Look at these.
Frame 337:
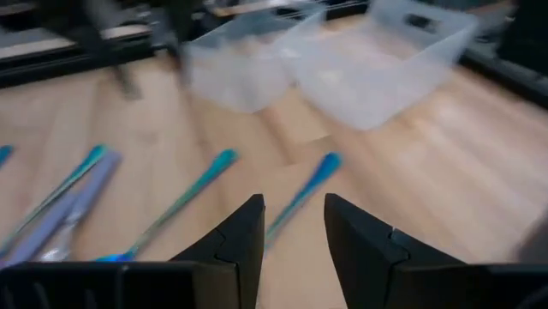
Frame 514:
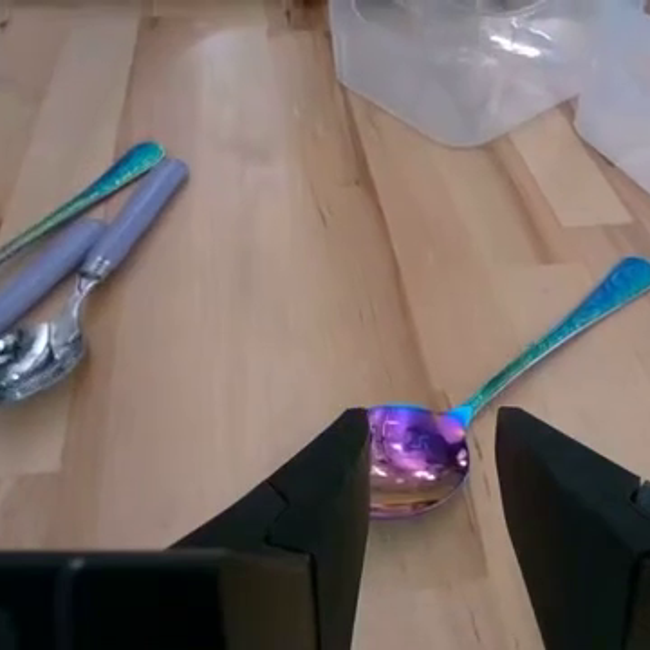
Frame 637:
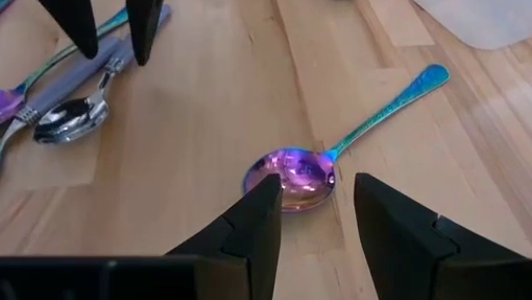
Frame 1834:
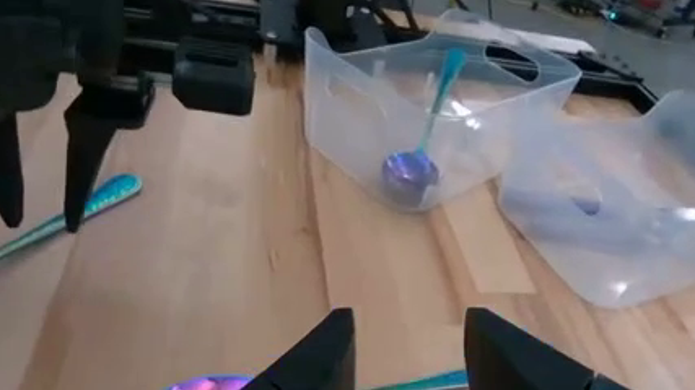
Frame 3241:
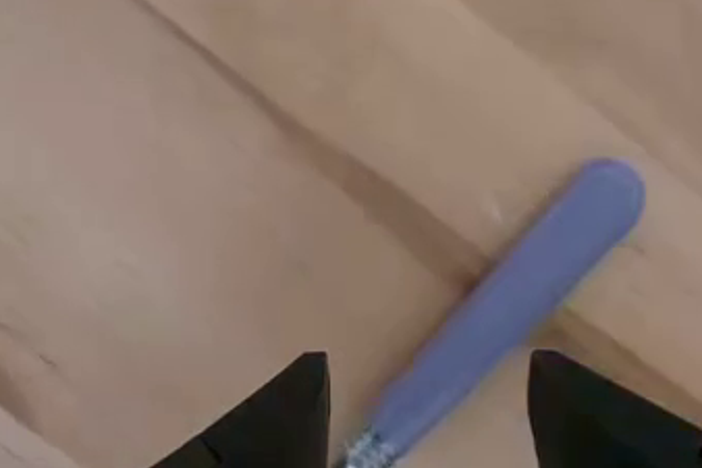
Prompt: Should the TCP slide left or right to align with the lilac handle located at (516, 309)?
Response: right

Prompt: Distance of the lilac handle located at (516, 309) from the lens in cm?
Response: 17.0 cm

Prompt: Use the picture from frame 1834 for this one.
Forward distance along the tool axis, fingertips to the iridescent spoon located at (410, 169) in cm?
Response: 24.9 cm

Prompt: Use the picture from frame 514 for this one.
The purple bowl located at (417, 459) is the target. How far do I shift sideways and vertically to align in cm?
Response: left: 0.0 cm, then down: 5.3 cm

